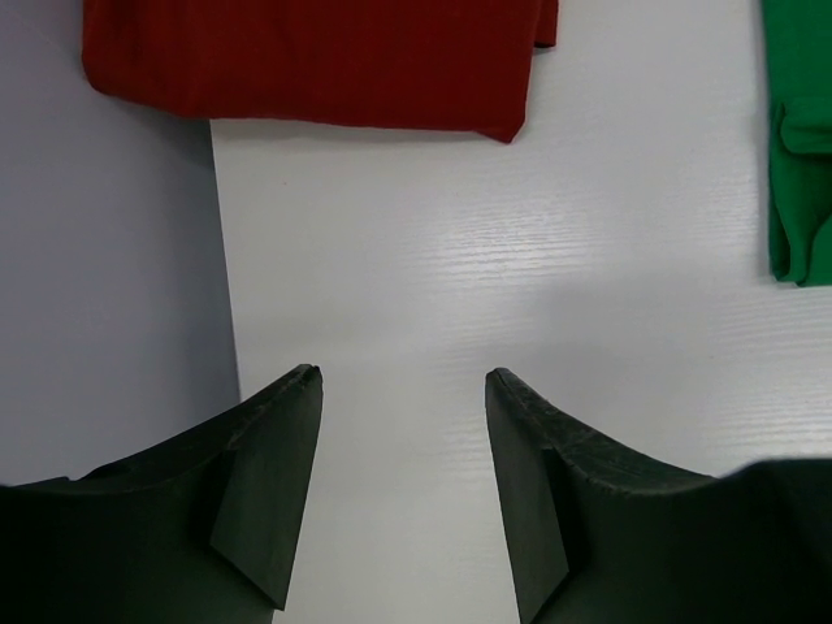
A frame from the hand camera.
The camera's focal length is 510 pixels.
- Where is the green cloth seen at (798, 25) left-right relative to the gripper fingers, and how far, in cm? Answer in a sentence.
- The lateral shift required before the jaws line up with the green cloth seen at (798, 25) is 18.9 cm to the right.
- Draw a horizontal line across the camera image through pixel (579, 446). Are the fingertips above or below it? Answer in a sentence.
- In the camera image, the fingertips are above pixel (579, 446).
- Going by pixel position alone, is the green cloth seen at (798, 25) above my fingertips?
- Yes.
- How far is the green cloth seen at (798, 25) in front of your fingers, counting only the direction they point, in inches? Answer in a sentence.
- The forward offset of the green cloth seen at (798, 25) from the gripper's fingertips along the gripper's pointing direction is 7.1 in.
